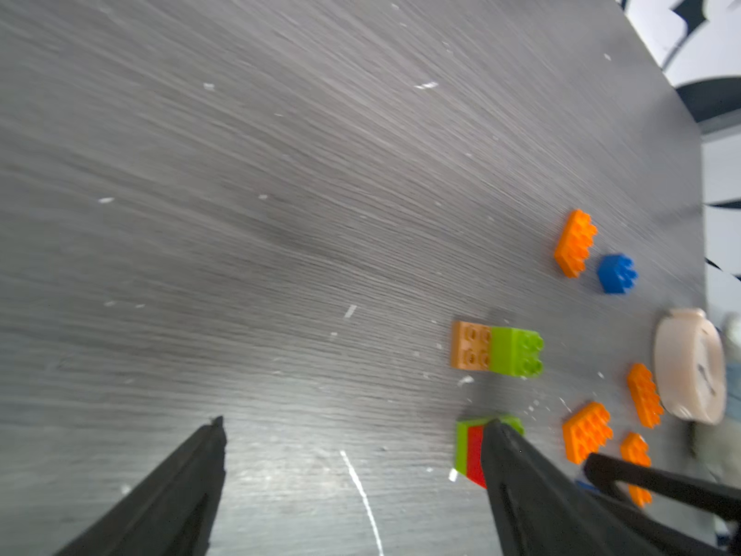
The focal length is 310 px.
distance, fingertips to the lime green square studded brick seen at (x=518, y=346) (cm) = 17.8
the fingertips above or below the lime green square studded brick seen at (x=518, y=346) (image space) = below
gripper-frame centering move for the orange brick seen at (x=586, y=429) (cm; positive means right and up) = (22.6, -17.2)
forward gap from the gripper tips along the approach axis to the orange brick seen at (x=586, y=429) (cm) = 13.5
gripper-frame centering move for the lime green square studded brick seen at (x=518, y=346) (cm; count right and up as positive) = (12.3, -6.0)
